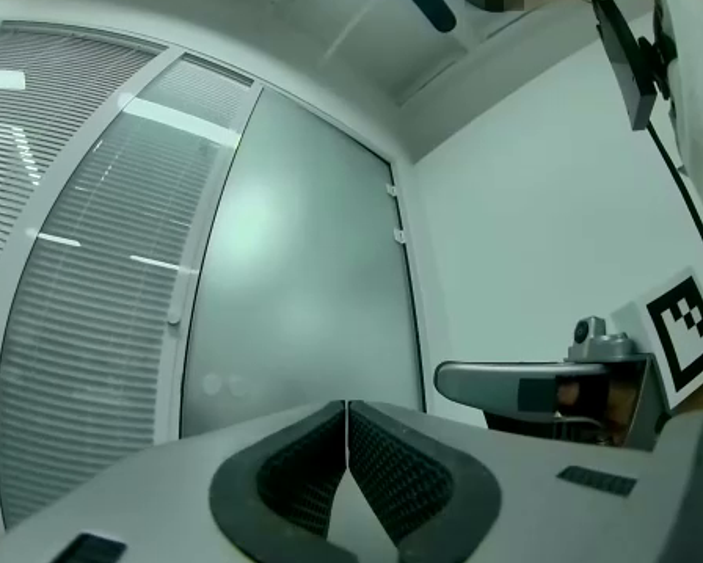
Of the spot at column 316, row 113 and the spot at column 245, row 295, the lower depth value goes to the spot at column 245, row 295.
The distance from the spot at column 272, row 298 to the spot at column 250, row 154 is 538 millimeters.
The spot at column 225, row 195 and the spot at column 316, row 113 sit about 780 millimeters from each other.
From the spot at column 217, row 248 to the spot at column 349, row 347 it is 497 millimeters.
Between the spot at column 250, row 154 and the spot at column 272, row 298, the one that lies farther from the camera is the spot at column 250, row 154.
The spot at column 217, row 248 has a depth from the camera of 586 millimeters.
The spot at column 349, row 347 sits 750 millimeters from the camera.
